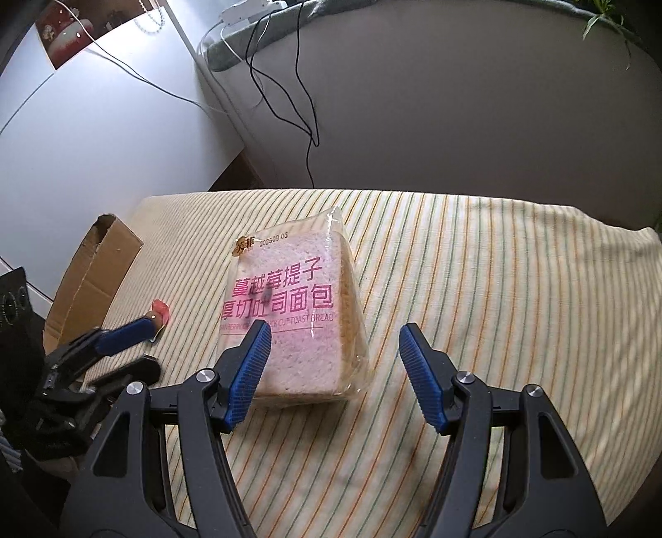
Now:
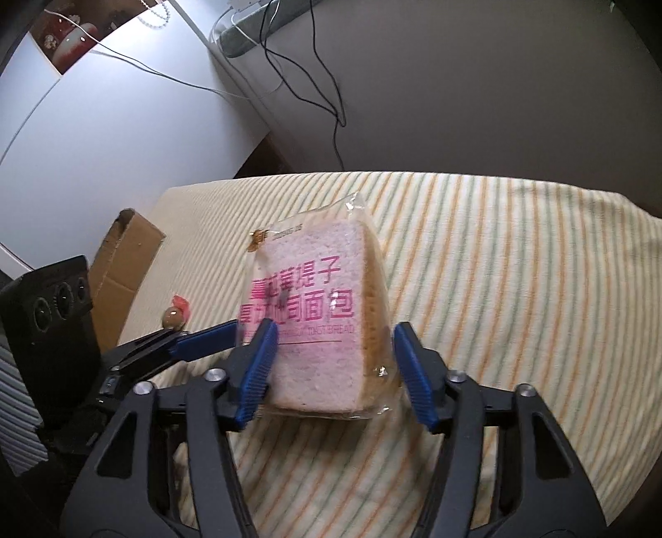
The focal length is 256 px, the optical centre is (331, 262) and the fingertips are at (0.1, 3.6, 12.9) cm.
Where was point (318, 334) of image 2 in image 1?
[301, 323]
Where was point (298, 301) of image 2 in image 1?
[284, 297]
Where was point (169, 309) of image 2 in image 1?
[148, 313]
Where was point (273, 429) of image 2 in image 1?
[255, 423]
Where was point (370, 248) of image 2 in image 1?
[345, 254]
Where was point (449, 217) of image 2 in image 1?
[413, 230]
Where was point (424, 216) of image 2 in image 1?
[390, 229]
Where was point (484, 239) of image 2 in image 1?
[444, 248]
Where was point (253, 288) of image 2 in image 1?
[235, 287]
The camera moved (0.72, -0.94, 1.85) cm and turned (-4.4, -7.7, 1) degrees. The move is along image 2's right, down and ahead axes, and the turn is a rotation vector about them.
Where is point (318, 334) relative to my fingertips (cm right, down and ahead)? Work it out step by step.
Same point in image 1: (301, 323)
Lens distortion: small
With the camera's turn undone = (301, 323) rotated by (4.4, 7.7, -1) degrees = (337, 302)
Disparity in y = 302 − 334 = -32 px
Pixels from centre = 302 − 262 = 40 px
Depth = (focal length × move down − pixels from centre × move ahead) ÷ disparity = (256 × (-0.94) − 40 × 1.85) ÷ (-32) = (-240.64 − 74) ÷ (-32) = -314.64 ÷ (-32) = 9.8 cm
Right of the camera = (x − centre x) × depth ÷ focal length = (318 − 331) × 9.8 ÷ 256 = -0.5 cm
Down from the camera = (y − centre y) × depth ÷ focal length = (334 − 262) × 9.8 ÷ 256 = 2.8 cm
From the fingertips = (right, down, depth) − fingertips = (-0.5, 2.8, 9.8) − (0.1, 3.6, 12.9) = (-0.6, -0.8, -3.1) cm
Between the fingers? maybe
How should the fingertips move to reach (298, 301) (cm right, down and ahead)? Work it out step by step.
Same point in image 1: (284, 297)
Lens distortion: small
With the camera's turn undone = (284, 297) rotated by (4.4, 7.7, -1) degrees = (320, 277)
Disparity in y = 277 − 301 = -24 px
Pixels from centre = 277 − 262 = 15 px
Depth = (focal length × move down − pixels from centre × move ahead) ÷ disparity = (256 × (-0.94) − 15 × 1.85) ÷ (-24) = (-240.64 − 27.75) ÷ (-24) = -268.39 ÷ (-24) = 11.2 cm
Right of the camera = (x − centre x) × depth ÷ focal length = (298 − 331) × 11.2 ÷ 256 = -1.4 cm
Down from the camera = (y − centre y) × depth ÷ focal length = (301 − 262) × 11.2 ÷ 256 = 1.7 cm
From the fingertips = (right, down, depth) − fingertips = (-1.4, 1.7, 11.2) − (0.1, 3.6, 12.9) = (-1.5, -1.9, -1.7) cm
Between the fingers? no
